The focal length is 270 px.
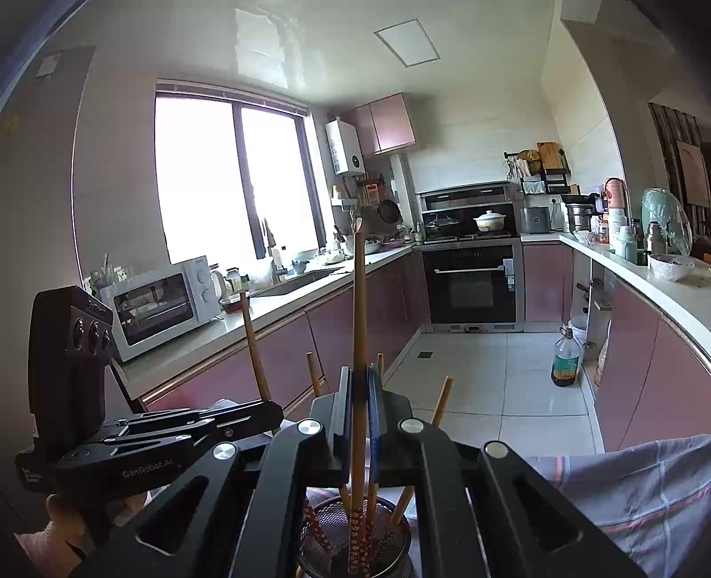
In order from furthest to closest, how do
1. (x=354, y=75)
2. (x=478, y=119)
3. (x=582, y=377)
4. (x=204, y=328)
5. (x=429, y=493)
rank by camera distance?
(x=478, y=119)
(x=354, y=75)
(x=582, y=377)
(x=204, y=328)
(x=429, y=493)

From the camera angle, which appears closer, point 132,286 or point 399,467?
point 399,467

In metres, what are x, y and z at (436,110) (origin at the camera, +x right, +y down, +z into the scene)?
(0.791, -1.958, 2.109)

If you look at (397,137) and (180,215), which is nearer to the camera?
(180,215)

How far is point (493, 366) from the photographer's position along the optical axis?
1670 millimetres

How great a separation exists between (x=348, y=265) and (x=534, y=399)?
1.429 m

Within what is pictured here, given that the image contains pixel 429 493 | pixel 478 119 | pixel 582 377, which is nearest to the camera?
pixel 429 493

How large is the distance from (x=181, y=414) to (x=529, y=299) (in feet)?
7.467

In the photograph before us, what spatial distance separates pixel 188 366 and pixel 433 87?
9.256 ft

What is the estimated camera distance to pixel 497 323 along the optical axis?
6.793 feet

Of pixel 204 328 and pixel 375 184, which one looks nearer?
pixel 204 328

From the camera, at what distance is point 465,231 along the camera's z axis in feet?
7.083

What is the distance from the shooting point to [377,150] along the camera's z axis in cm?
231.2

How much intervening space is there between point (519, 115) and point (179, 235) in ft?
9.542

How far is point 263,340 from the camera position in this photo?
897 mm

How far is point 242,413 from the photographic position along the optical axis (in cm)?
12.7

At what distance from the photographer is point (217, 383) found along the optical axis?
721mm

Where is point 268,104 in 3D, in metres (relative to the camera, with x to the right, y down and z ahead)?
(-0.695, -1.596, 1.614)

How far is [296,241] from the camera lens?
6.880ft

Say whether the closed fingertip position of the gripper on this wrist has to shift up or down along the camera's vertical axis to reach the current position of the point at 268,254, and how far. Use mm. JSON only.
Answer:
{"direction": "up", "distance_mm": 351}

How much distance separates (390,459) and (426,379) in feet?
5.849

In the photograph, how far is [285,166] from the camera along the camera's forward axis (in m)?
1.942

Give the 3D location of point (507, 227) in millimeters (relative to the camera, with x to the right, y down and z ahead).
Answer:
(1285, -690, 2010)

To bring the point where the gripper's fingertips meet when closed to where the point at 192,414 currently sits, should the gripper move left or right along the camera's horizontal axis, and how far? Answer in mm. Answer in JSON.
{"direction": "left", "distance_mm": 104}

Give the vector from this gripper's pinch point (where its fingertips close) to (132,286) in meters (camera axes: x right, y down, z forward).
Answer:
(-0.724, -0.105, 0.529)

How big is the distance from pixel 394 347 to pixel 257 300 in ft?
3.419

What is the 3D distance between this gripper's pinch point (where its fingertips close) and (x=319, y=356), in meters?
1.059
